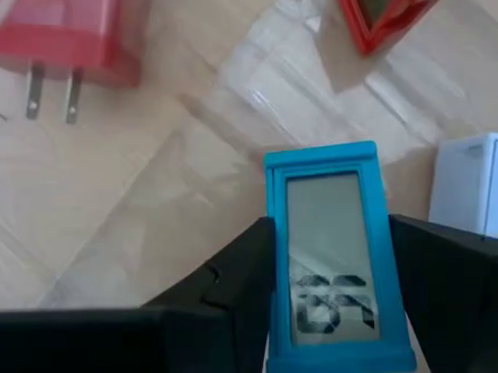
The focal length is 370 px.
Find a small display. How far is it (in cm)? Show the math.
Position in the image: (333, 301)
Opposite edges: (323, 177), (336, 341)
Size in the image = √((336 - 323)² + (341 - 177)²) = 165 px
True size ≈ 4.2 cm
Distance = focal length · true size / size in the image = 370 · 4.2 / 165 = 9.4 cm
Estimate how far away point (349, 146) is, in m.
0.105
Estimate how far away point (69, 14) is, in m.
0.110
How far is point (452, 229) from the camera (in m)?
0.087
